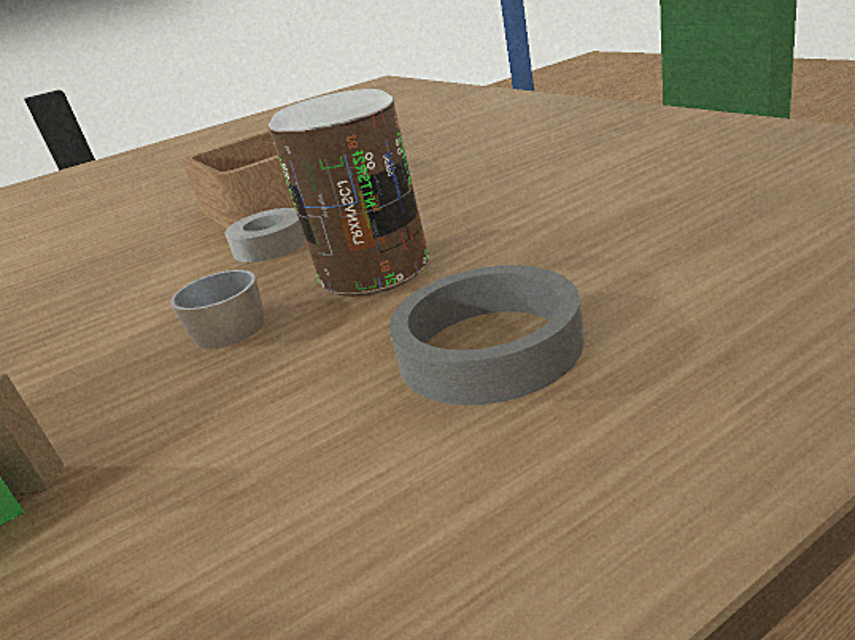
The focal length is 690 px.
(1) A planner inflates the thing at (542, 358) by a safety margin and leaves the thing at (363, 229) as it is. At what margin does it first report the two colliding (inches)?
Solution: 2.2 inches
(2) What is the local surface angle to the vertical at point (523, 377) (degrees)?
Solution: 0°
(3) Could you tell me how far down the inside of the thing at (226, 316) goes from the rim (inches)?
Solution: 1.0 inches
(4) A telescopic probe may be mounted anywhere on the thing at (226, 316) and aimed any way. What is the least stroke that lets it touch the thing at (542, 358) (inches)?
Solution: 4.0 inches
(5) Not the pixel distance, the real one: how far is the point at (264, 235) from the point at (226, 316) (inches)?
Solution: 5.0 inches
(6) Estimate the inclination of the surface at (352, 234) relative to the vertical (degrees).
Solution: 0°
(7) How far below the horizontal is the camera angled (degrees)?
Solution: 28°
